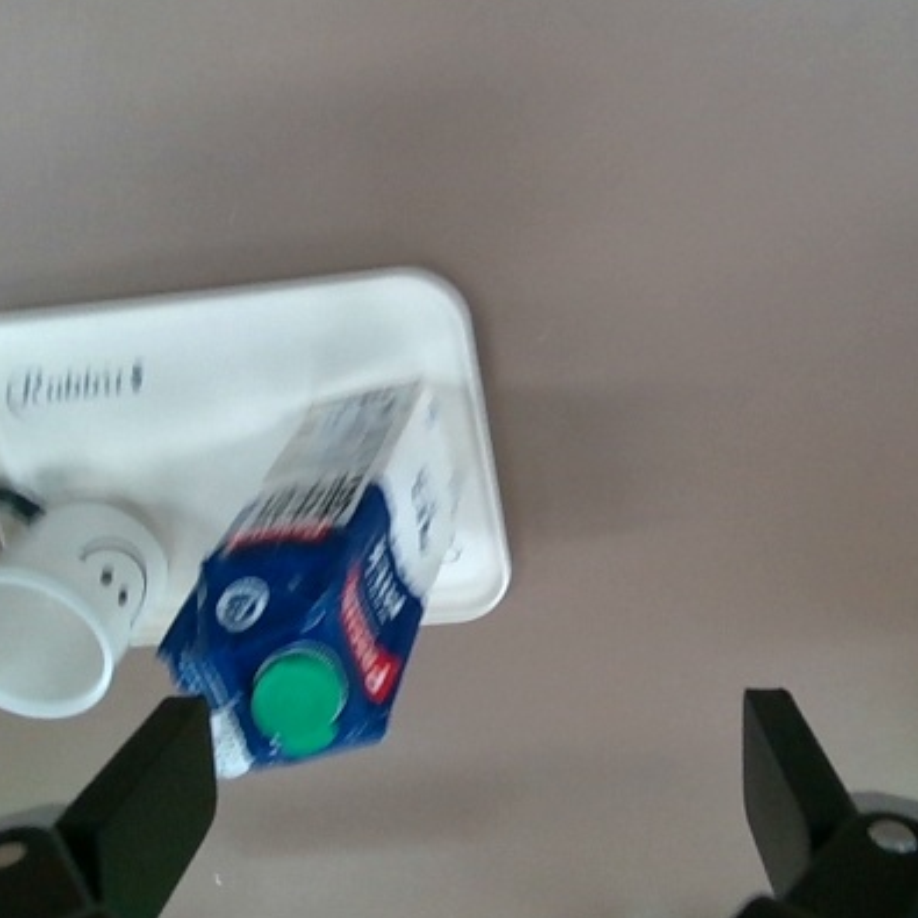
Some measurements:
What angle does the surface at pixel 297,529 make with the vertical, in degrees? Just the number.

3

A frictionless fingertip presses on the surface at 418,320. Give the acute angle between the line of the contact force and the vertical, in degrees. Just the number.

2

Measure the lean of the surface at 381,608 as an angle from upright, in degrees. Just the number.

2

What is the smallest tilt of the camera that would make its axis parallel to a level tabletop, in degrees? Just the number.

60

